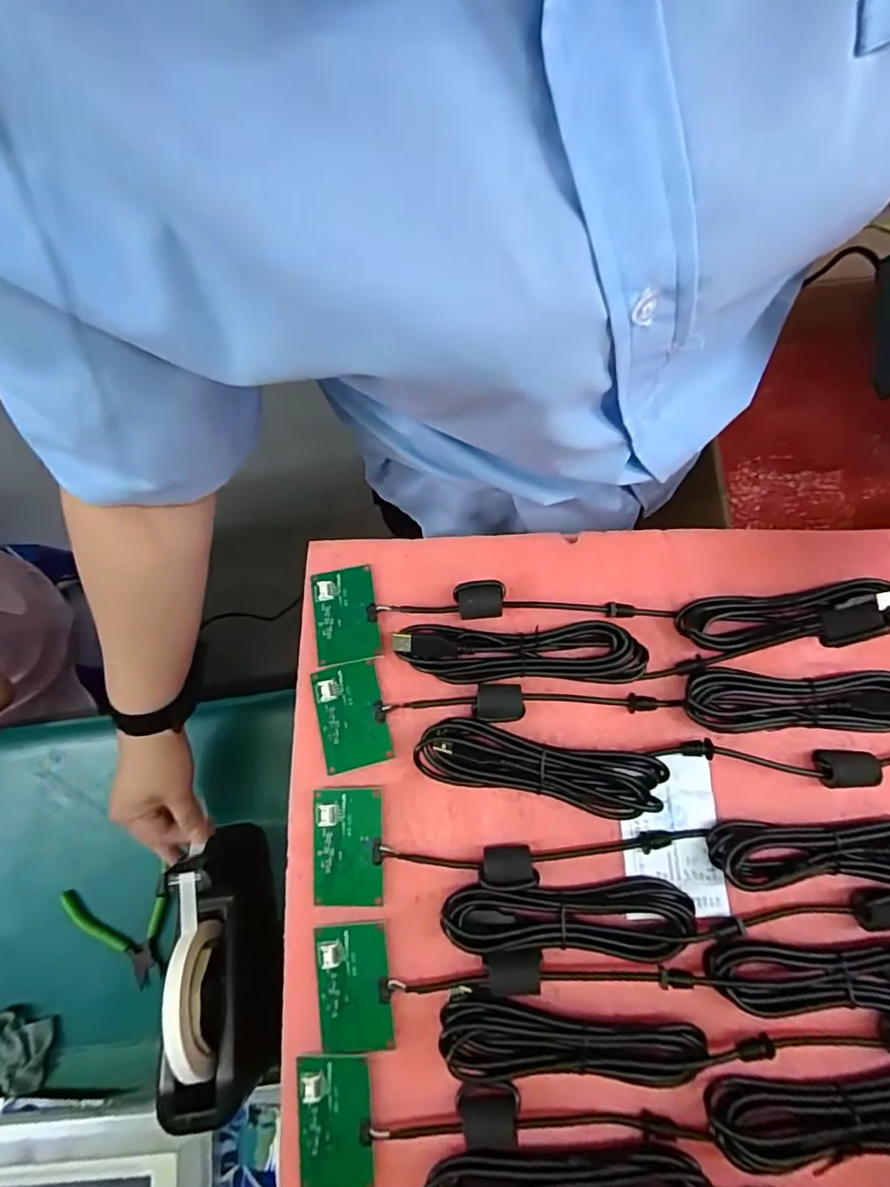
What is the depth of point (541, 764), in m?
0.341
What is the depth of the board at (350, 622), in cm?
39.0
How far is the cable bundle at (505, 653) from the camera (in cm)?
36.9
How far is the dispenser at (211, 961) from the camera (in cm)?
46.4
